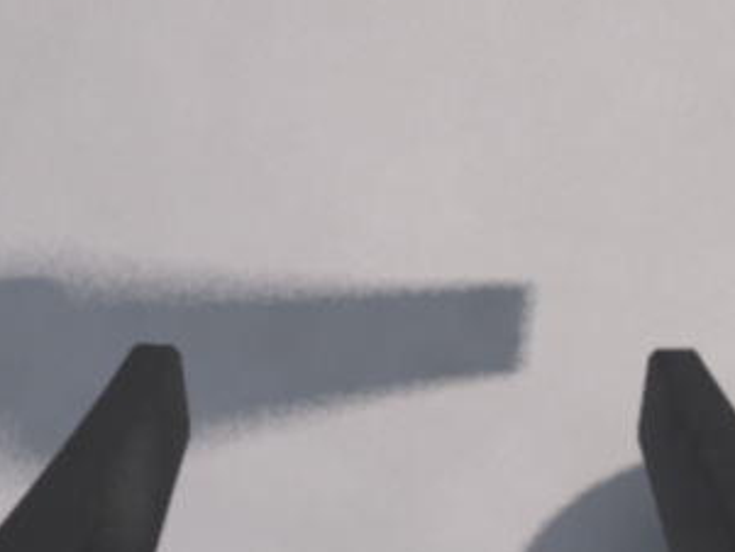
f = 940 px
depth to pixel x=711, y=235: 138 millimeters
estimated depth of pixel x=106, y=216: 144 millimeters
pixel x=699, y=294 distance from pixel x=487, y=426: 42 millimeters
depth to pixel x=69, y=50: 129 millimeters
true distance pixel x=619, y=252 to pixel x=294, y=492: 75 millimeters
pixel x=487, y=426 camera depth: 162 millimeters
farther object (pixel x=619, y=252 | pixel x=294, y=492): Pixel x=294, y=492
